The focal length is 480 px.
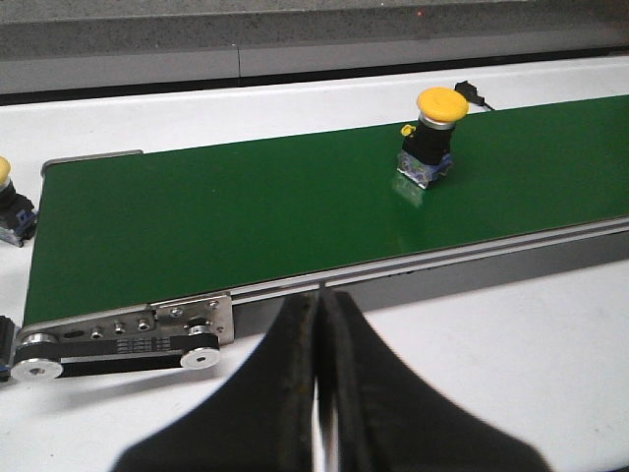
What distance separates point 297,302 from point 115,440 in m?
0.280

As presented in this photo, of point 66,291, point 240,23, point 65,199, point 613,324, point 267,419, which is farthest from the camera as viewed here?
point 240,23

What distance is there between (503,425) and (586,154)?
0.249 meters

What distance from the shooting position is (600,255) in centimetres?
44.5

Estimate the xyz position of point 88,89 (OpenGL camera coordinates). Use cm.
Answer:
(-26.3, 14.4, -56.5)

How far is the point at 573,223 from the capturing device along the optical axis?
0.382 m

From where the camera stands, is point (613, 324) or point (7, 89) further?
point (7, 89)

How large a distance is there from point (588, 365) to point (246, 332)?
0.877 ft

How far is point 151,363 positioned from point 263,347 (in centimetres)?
26.5

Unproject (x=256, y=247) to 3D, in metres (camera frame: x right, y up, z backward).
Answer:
(-0.043, -0.024, -0.352)

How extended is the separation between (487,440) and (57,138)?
1.809 ft

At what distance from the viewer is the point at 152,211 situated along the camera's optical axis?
369 mm

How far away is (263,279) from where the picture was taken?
1.095 ft

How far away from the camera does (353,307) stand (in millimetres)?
109

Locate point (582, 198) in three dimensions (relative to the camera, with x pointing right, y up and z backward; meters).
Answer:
(0.220, 0.013, -0.401)

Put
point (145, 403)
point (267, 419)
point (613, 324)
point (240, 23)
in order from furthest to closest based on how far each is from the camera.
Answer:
point (240, 23) > point (613, 324) > point (145, 403) > point (267, 419)

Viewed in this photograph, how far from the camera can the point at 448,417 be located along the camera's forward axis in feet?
0.218

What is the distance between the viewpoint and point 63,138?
0.515 meters

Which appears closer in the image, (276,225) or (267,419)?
(267,419)

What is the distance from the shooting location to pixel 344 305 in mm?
111

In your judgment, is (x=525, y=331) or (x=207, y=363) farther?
(x=525, y=331)

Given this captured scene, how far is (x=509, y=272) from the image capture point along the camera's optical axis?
0.427 metres

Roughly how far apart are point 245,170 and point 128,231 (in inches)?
4.12
